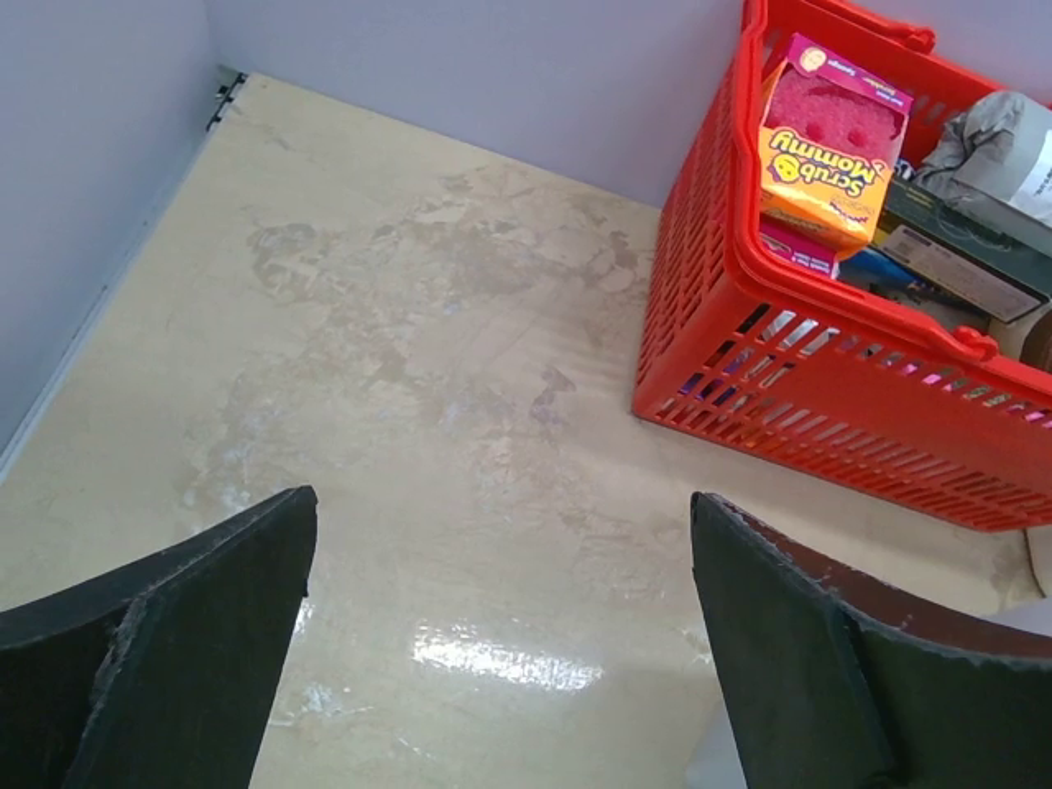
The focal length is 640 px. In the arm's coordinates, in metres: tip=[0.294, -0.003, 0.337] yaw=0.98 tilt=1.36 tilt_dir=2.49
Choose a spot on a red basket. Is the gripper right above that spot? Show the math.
Red basket: pixel (822, 378)
Spot straight below the gripper: (391, 667)
Offset right in the picture ≈ 0.257 m
Offset up in the picture ≈ 0.171 m
Picture right, in the arm's axes = (cos(yaw), sin(yaw)) = (cos(0.98), sin(0.98)) = (0.557, 0.830)
Picture up, in the arm's axes = (-sin(yaw), cos(yaw)) = (-0.830, 0.557)
Move = offset right × picture right + offset up × picture up = 0.257 × (0.557, 0.830) + 0.171 × (-0.830, 0.557) = (0.001, 0.309) m
New position = tip + move = (0.294, -0.003) + (0.001, 0.309) = (0.295, 0.306) m
Length of the move = √(0.001² + 0.309²) = 0.309 m
Lined up (within 0.02 m)? 0.309 ≥ 0.02, so no
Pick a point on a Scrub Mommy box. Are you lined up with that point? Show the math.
Scrub Mommy box: pixel (830, 140)
Spot straight below the gripper: (391, 667)
Offset right in the picture ≈ 0.258 m
Offset up in the picture ≈ 0.332 m
Picture right, in the arm's axes = (cos(yaw), sin(yaw)) = (cos(0.98), sin(0.98)) = (0.557, 0.830)
Picture up, in the arm's axes = (-sin(yaw), cos(yaw)) = (-0.830, 0.557)
Move = offset right × picture right + offset up × picture up = 0.258 × (0.557, 0.830) + 0.332 × (-0.830, 0.557) = (-0.132, 0.399) m
New position = tip + move = (0.294, -0.003) + (-0.132, 0.399) = (0.162, 0.396) m
Length of the move = √((-0.132)² + 0.399²) = 0.420 m
Lined up (within 0.02 m)? 0.420 ≥ 0.02, so no
